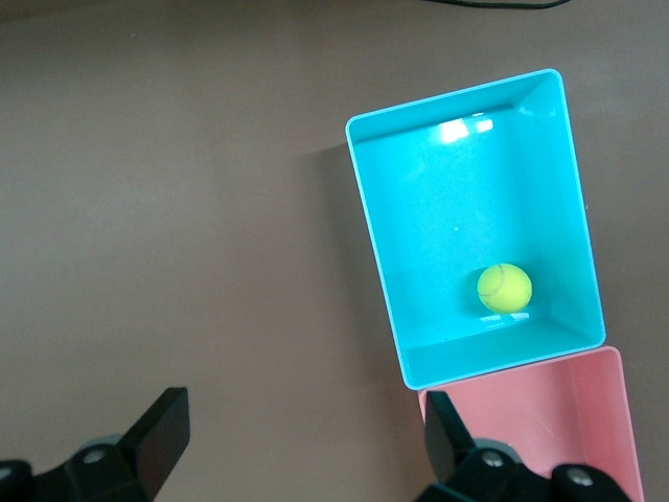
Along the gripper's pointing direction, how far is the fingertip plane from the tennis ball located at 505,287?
13.1 inches.
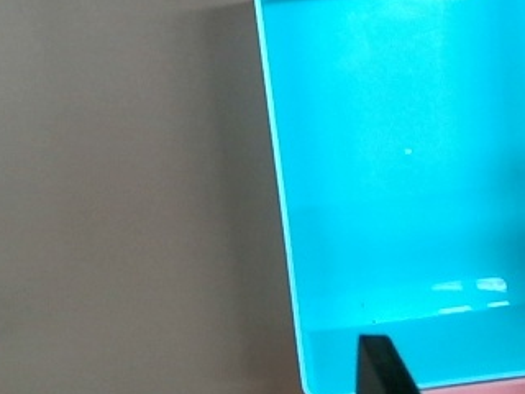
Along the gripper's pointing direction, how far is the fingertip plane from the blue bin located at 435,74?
15.4 inches.
